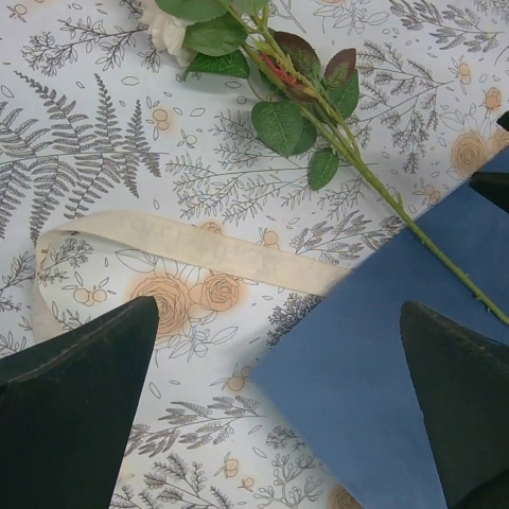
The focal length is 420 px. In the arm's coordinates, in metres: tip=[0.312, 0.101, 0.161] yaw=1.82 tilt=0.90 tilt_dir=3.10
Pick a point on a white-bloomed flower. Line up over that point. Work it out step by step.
White-bloomed flower: at (165, 29)
Going straight down, the gripper lands at: (208, 279)
Offset right in the picture ~ -0.030 m
Offset up in the picture ~ 0.152 m
Picture right, in the arm's axes = (cos(yaw), sin(yaw)) = (cos(1.82), sin(1.82)) = (-0.247, 0.969)
Picture up, in the arm's axes = (-sin(yaw), cos(yaw)) = (-0.969, -0.247)
Move = offset right * picture right + offset up * picture up = -0.030 * (-0.247, 0.969) + 0.152 * (-0.969, -0.247) = (-0.140, -0.067) m
Target = tip + move = (0.312, 0.101) + (-0.140, -0.067) = (0.172, 0.034) m
Distance to move = sqrt((-0.140)**2 + (-0.067)**2) = 0.155 m
Lined up before the move (within 0.02 m)? 0.155 >= 0.02, so no
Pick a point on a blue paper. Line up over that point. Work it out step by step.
Blue paper: at (349, 398)
Going straight down, the gripper lands at: (208, 279)
Offset right in the picture ~ 0.100 m
Offset up in the picture ~ -0.088 m
Picture right, in the arm's axes = (cos(yaw), sin(yaw)) = (cos(1.82), sin(1.82)) = (-0.247, 0.969)
Picture up, in the arm's axes = (-sin(yaw), cos(yaw)) = (-0.969, -0.247)
Move = offset right * picture right + offset up * picture up = 0.100 * (-0.247, 0.969) + (-0.088) * (-0.969, -0.247) = (0.061, 0.119) m
Target = tip + move = (0.312, 0.101) + (0.061, 0.119) = (0.373, 0.220) m
Distance to move = sqrt(0.061**2 + 0.119**2) = 0.134 m
Lined up before the move (within 0.02 m)? 0.134 >= 0.02, so no
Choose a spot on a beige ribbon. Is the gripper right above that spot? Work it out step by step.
Beige ribbon: at (163, 238)
Going straight down, the gripper lands at: (208, 279)
Offset right in the picture ~ -0.030 m
Offset up in the picture ~ 0.028 m
Picture right, in the arm's axes = (cos(yaw), sin(yaw)) = (cos(1.82), sin(1.82)) = (-0.247, 0.969)
Picture up, in the arm's axes = (-sin(yaw), cos(yaw)) = (-0.969, -0.247)
Move = offset right * picture right + offset up * picture up = -0.030 * (-0.247, 0.969) + 0.028 * (-0.969, -0.247) = (-0.020, -0.036) m
Target = tip + move = (0.312, 0.101) + (-0.020, -0.036) = (0.292, 0.065) m
Distance to move = sqrt((-0.020)**2 + (-0.036)**2) = 0.041 m
Lined up (within 0.02 m)? 0.041 >= 0.02, so no
